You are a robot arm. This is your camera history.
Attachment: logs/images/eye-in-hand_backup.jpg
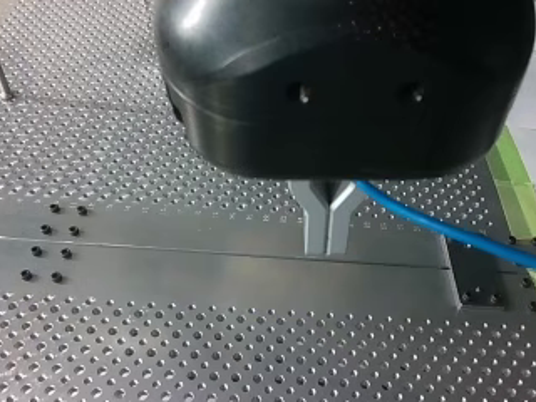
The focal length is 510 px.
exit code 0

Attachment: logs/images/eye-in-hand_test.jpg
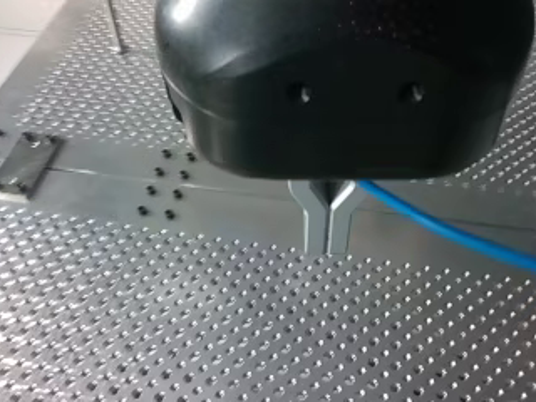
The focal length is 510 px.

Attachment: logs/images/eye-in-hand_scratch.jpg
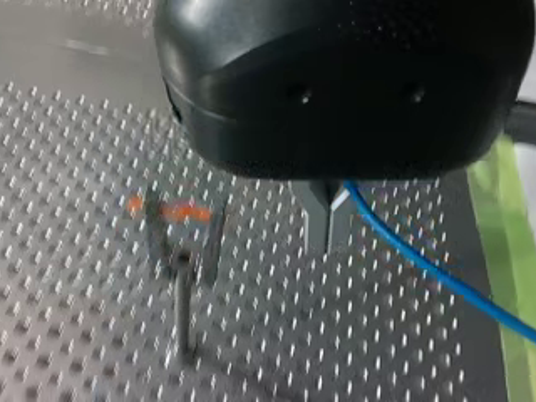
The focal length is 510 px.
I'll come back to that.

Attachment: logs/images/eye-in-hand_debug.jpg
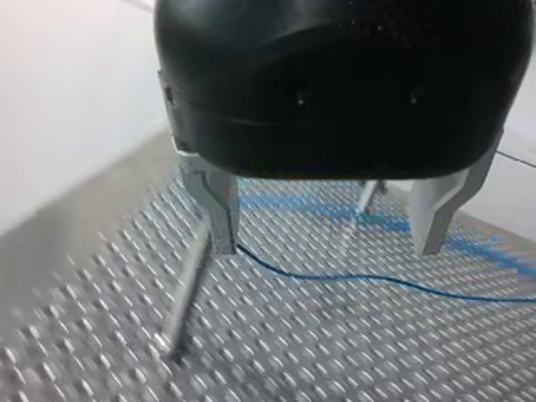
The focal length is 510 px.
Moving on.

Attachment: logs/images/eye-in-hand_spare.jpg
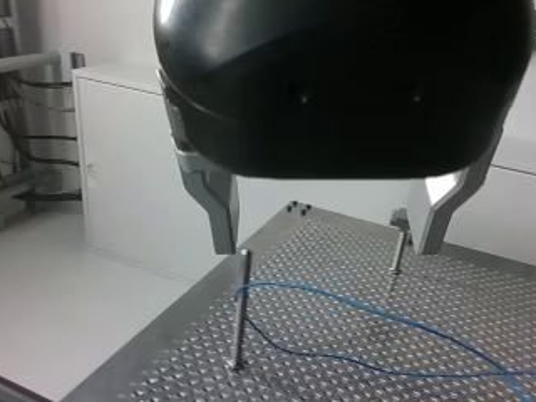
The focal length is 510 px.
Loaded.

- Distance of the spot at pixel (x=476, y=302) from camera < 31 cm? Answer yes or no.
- No.
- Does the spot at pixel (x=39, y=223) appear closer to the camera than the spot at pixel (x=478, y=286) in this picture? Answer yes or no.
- No.
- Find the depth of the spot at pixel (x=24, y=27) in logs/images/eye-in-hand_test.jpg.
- 193.8 cm.
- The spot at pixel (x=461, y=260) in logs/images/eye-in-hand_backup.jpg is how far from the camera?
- 56.5 cm.
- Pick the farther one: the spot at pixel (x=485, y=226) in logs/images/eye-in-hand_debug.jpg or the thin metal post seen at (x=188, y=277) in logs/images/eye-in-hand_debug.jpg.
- The spot at pixel (x=485, y=226) in logs/images/eye-in-hand_debug.jpg.
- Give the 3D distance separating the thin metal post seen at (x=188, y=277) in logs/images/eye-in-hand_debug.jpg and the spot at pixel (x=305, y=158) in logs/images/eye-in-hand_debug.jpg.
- 20.0 cm.
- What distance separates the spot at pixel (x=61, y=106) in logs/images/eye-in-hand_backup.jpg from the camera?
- 70.6 cm.
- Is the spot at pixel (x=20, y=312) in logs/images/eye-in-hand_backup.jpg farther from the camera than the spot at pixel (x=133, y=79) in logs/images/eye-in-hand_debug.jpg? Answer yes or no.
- No.
